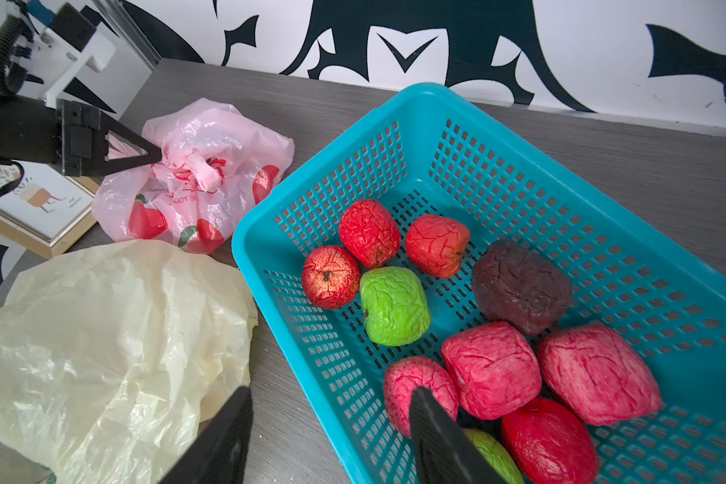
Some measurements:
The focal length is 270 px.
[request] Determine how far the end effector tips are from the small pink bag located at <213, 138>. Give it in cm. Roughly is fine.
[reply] 34
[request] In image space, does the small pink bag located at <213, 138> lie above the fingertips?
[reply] yes
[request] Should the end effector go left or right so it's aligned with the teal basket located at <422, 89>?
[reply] right
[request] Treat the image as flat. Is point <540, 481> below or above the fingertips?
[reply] below
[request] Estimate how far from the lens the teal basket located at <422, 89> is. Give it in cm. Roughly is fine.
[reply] 27
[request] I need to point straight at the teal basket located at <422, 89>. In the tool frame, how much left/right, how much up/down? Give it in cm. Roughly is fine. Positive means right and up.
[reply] 8, 10
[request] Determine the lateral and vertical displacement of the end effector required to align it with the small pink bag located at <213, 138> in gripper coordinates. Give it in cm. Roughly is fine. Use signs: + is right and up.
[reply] -16, 5
